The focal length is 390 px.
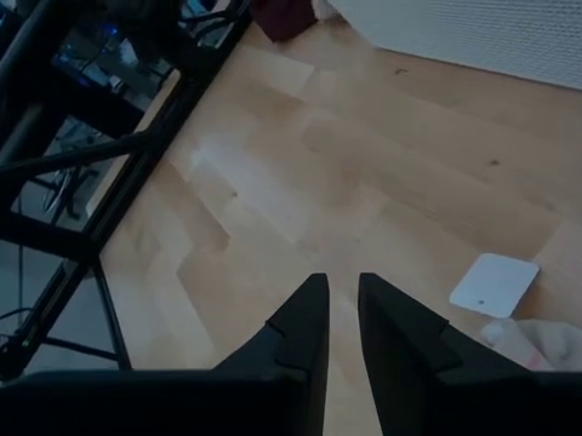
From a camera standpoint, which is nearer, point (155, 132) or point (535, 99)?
point (535, 99)

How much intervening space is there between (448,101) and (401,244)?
0.421 ft

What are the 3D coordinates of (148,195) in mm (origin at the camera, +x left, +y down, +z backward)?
(235, -37, -656)

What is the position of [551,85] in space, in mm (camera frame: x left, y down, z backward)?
(-183, -94, -269)

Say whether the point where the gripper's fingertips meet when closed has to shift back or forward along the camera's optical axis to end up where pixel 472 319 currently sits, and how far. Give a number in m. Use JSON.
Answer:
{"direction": "forward", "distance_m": 0.138}

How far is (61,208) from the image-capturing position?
11.696ft

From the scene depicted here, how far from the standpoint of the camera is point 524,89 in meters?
0.28

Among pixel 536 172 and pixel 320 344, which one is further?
pixel 536 172

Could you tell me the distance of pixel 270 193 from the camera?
43.7cm

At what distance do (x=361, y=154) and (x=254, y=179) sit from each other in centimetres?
15.1

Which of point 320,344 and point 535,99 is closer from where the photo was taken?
point 320,344

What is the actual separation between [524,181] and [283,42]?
1.326 feet

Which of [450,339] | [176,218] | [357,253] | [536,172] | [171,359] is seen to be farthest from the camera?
[176,218]

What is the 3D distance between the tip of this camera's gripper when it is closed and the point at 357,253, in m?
0.22

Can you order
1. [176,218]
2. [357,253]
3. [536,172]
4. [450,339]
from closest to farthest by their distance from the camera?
[450,339] → [536,172] → [357,253] → [176,218]

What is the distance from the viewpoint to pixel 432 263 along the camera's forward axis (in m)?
0.28

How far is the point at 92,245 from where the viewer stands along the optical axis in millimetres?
688

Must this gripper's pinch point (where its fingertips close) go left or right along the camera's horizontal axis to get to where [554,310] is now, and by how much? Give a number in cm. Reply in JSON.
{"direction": "right", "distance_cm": 13.7}

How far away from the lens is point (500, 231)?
255 millimetres

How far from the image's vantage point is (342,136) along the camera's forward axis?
0.40 meters

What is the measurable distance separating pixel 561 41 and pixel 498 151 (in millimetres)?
80

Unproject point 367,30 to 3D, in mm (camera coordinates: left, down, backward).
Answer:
(-74, -180, -375)

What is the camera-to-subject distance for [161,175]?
65.1 centimetres

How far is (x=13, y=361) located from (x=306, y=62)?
730 mm

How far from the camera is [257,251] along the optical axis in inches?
16.26

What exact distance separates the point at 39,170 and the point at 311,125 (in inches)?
16.43

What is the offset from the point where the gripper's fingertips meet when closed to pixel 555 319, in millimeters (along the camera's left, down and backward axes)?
(-136, 38, -107)
